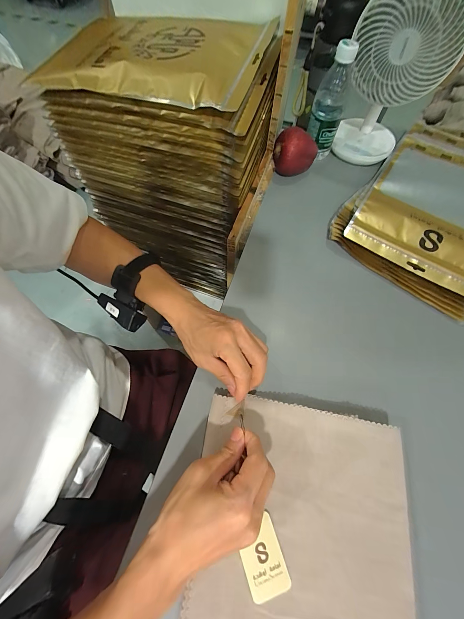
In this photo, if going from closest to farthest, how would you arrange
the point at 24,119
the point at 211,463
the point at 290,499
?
the point at 211,463
the point at 290,499
the point at 24,119

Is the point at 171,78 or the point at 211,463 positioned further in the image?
the point at 171,78

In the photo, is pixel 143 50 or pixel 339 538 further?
pixel 143 50

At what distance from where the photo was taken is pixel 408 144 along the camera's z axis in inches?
21.27

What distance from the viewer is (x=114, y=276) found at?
0.331m

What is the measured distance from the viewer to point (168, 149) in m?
0.415

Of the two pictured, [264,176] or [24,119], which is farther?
[24,119]

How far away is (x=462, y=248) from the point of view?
39.9 cm

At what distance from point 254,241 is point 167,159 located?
0.202 metres

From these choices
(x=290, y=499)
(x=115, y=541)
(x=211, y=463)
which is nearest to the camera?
(x=211, y=463)

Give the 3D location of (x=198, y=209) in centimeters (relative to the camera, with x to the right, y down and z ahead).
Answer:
(-6.7, -20.0, 50.7)

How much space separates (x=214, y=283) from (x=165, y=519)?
22.69 inches

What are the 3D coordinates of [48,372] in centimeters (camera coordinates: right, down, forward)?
(-21.0, 7.2, 28.8)

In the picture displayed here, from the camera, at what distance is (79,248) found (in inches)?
13.24

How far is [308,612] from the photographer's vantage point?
23.7 cm

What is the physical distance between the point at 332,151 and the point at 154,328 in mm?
889

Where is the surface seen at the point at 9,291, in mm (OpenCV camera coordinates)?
(-199, -16, 225)

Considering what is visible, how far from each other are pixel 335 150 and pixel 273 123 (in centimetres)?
14.3

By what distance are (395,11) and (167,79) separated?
0.348 meters

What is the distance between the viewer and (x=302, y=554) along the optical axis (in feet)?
0.832

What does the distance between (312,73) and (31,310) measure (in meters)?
0.607

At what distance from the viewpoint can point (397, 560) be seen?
243mm

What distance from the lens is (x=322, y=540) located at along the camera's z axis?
0.258 meters
